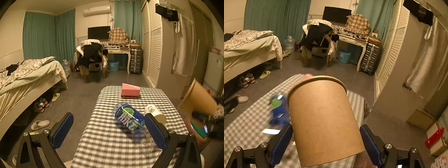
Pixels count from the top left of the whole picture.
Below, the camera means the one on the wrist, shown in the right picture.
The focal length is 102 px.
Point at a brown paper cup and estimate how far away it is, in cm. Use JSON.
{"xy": [323, 120], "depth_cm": 8.8}
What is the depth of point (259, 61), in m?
1.130
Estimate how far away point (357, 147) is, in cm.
8.1
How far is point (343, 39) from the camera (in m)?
1.896
